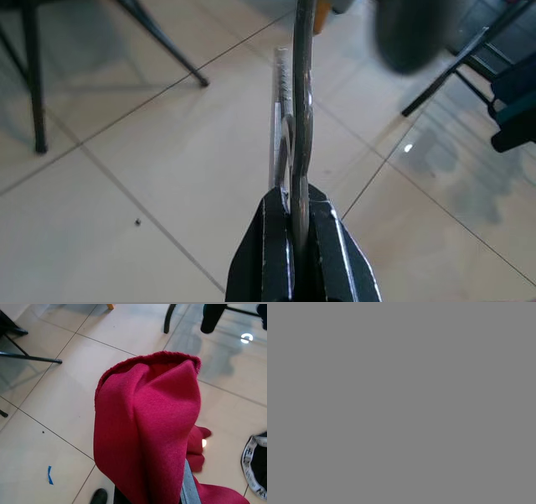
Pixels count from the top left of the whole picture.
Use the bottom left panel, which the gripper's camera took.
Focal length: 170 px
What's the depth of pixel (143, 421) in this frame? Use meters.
About 0.061 meters.
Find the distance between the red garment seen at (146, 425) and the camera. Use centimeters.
Close to 6.1 centimeters.
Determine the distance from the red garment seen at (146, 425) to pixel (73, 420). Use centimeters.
Roughly 91.0 centimeters.
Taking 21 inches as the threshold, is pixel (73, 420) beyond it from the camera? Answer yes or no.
Yes.
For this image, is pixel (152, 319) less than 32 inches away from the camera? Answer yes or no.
No.
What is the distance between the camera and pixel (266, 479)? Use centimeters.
Roughly 60.6 centimeters from the viewpoint.
